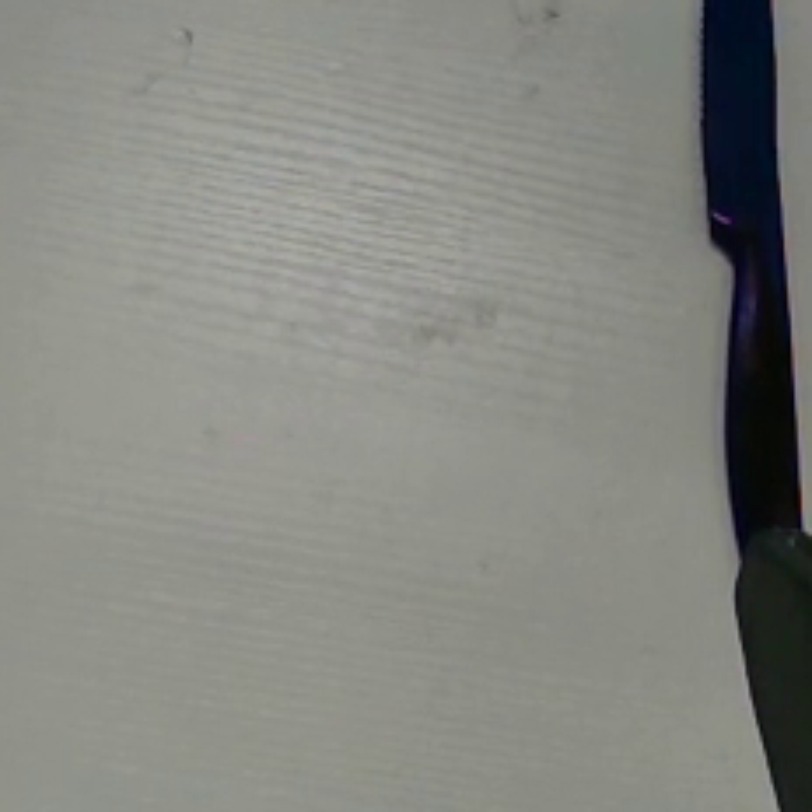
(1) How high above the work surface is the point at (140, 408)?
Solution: 0.0 cm
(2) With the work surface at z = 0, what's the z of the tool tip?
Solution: 19.2 cm
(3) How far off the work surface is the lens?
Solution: 34.2 cm
